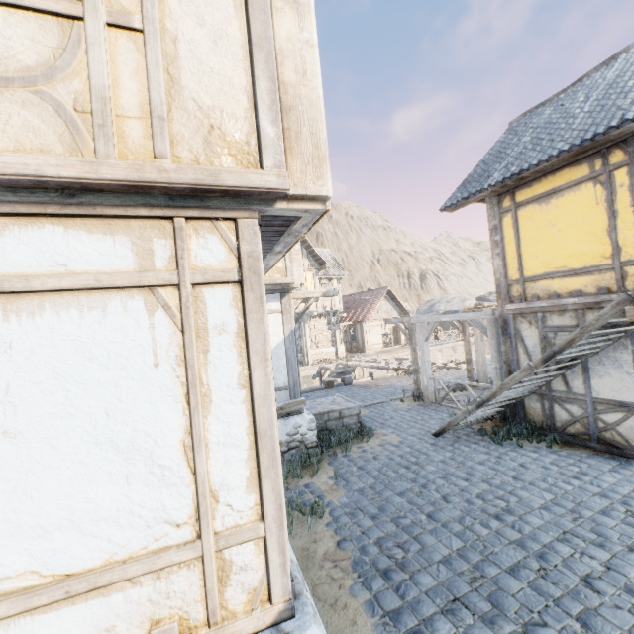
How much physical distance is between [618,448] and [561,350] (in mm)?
2830

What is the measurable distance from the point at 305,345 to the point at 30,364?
21.5 m

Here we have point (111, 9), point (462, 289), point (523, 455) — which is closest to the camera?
point (111, 9)

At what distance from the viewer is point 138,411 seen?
2045 mm

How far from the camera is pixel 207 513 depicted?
211 centimetres

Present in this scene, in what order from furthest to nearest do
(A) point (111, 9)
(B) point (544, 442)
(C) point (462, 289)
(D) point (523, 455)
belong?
(C) point (462, 289), (B) point (544, 442), (D) point (523, 455), (A) point (111, 9)

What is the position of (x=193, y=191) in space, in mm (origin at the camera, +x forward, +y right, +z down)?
(2078, -809, -822)

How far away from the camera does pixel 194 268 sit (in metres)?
2.21

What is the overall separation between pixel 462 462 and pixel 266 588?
213 inches

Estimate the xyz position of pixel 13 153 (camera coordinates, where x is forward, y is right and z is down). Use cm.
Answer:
(170, -163, -88)

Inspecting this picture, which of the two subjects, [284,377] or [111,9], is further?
[284,377]

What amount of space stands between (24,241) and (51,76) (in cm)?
96

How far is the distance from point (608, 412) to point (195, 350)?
7.81 meters

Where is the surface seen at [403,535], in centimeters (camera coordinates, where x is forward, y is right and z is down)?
(445, 122, 306)

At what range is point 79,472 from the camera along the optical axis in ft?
6.31

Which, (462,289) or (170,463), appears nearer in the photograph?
(170,463)

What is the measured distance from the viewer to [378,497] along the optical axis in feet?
17.8

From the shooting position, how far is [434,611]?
3266 millimetres

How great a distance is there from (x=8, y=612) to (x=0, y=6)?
3359mm

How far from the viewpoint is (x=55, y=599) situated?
5.99 feet

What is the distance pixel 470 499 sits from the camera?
513 cm

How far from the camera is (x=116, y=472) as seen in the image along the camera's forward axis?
1987 mm

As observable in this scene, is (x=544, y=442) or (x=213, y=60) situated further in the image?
(x=544, y=442)
